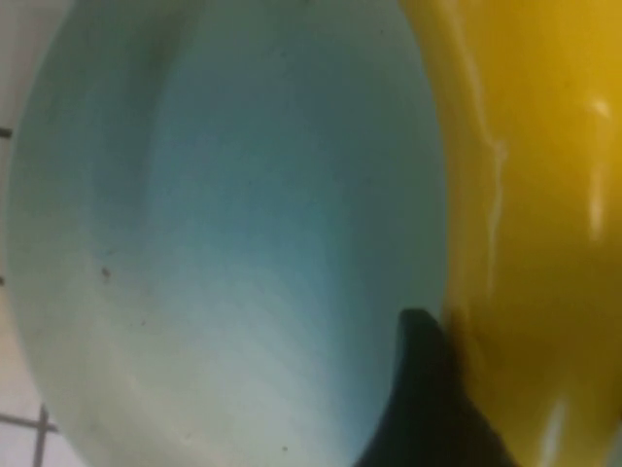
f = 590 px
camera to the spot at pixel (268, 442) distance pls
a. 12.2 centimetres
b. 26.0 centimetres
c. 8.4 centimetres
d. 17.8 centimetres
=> d. 17.8 centimetres
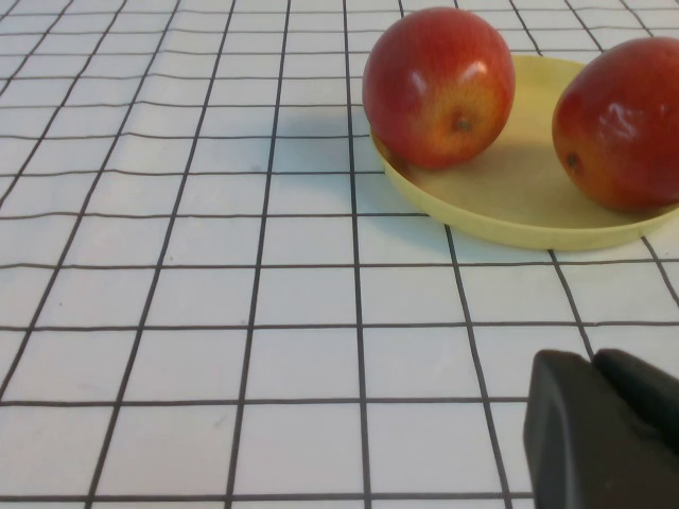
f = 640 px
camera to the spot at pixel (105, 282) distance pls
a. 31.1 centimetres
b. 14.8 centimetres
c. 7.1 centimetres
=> a. 31.1 centimetres
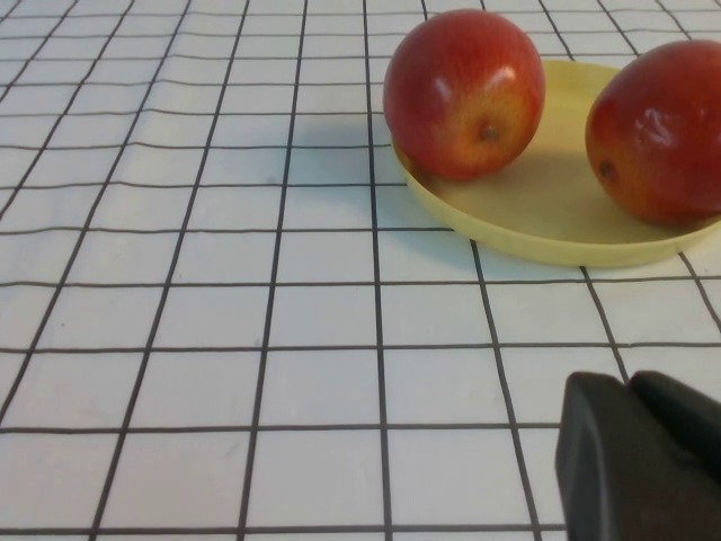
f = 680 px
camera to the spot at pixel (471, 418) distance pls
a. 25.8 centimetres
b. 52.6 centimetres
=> a. 25.8 centimetres
